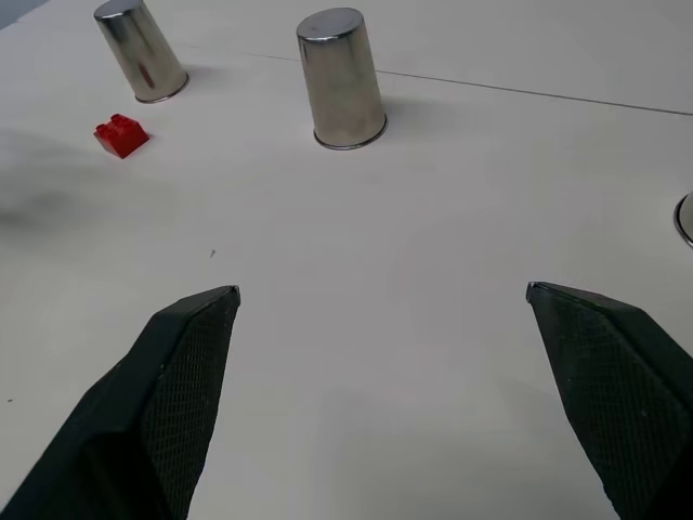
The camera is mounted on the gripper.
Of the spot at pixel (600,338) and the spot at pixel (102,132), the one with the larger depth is the spot at pixel (102,132).
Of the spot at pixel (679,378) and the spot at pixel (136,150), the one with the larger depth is the spot at pixel (136,150).
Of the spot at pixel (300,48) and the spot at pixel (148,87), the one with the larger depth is the spot at pixel (148,87).
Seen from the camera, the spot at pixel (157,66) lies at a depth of 15.7 inches.
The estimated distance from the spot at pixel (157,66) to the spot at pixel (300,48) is 7.5 inches.
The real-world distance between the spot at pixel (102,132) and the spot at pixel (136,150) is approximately 1.2 inches.
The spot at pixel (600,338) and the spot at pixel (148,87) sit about 17.3 inches from each other.
